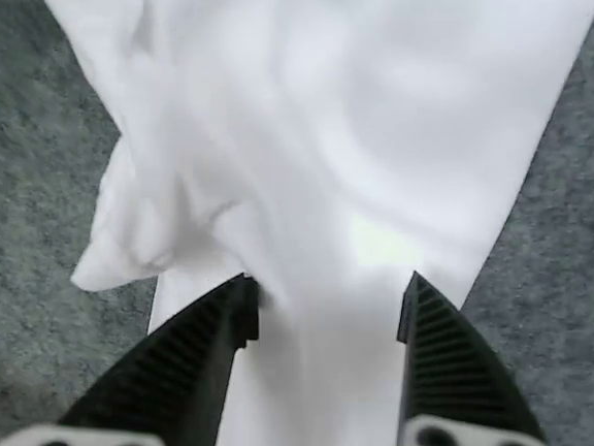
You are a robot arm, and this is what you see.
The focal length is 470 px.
From where the picture was taken, the surface at (222, 320) is about 11.1 cm away.
Ranking the surface at (137, 390) and the surface at (522, 45) by depth, the farther comes out as the surface at (522, 45).
The distance from the camera to the surface at (505, 312) exceeds that to the surface at (413, 73) by 3.8 cm.
